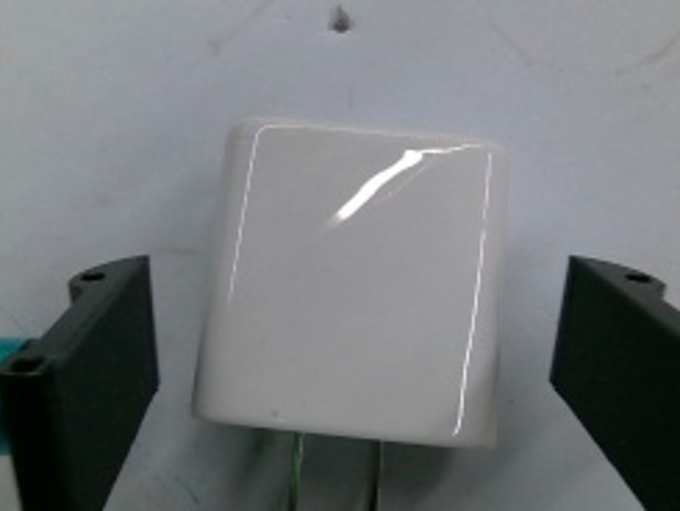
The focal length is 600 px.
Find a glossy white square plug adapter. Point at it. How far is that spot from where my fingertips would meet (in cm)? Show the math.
Where the fingertips would meet: pixel (357, 323), depth ≈ 11.2 cm
Glossy white square plug adapter: pixel (348, 345), depth ≈ 9.3 cm
Ahead = object depth − fingertip depth = 9.3 − 11.2 = -1.9 cm
Right of the fingertips ≈ -0.3 cm
Down from the fingertips ≈ 0.2 cm
Distance = √(ahead² + right² + down²) = √((-1.9)² + (-0.3)² + 0.2²) = 1.9 cm
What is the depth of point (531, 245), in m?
0.12
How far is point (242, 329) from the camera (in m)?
0.09
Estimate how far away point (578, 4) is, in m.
0.13
